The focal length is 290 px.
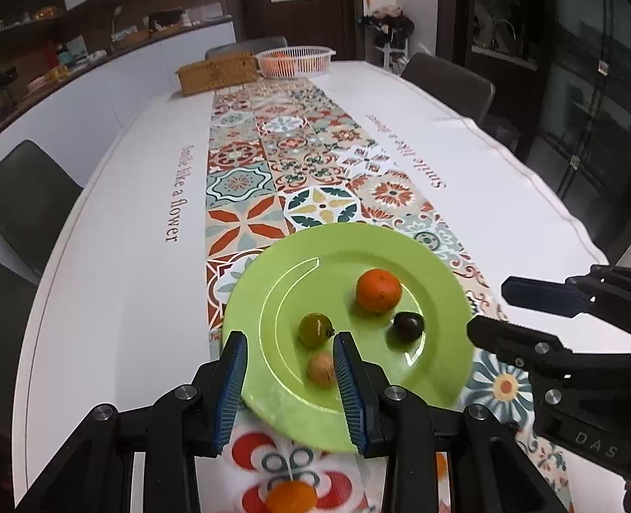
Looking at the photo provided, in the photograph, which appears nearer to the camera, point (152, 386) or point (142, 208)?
point (152, 386)

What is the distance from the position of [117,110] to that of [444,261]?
202.0 centimetres

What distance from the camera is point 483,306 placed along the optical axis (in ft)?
0.838

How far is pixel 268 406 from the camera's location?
7.33 inches

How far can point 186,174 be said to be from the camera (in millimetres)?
427

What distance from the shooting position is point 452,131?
516 millimetres

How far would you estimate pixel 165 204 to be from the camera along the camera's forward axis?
378 mm

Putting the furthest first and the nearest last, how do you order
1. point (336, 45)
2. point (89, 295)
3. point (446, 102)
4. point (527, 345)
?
1. point (336, 45)
2. point (446, 102)
3. point (89, 295)
4. point (527, 345)

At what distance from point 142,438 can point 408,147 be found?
1.682 ft

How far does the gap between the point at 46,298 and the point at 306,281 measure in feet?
1.223

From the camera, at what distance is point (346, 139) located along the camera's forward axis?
0.473 meters

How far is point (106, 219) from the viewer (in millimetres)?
370

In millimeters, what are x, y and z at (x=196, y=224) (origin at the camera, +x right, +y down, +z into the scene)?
(-152, -42, 344)

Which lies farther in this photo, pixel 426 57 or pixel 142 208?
pixel 426 57

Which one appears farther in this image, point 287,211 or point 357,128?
point 357,128

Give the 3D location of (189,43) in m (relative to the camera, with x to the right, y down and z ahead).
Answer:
(-0.722, -1.311, 1.259)

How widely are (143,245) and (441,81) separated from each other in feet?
2.657

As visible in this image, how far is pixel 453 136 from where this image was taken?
49.9 centimetres

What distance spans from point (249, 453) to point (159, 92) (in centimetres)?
196.3

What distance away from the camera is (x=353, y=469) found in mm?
169

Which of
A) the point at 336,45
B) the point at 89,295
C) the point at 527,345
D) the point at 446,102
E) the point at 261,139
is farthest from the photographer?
the point at 336,45

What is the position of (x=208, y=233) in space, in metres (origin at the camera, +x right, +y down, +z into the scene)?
(-0.130, -0.029, 0.332)
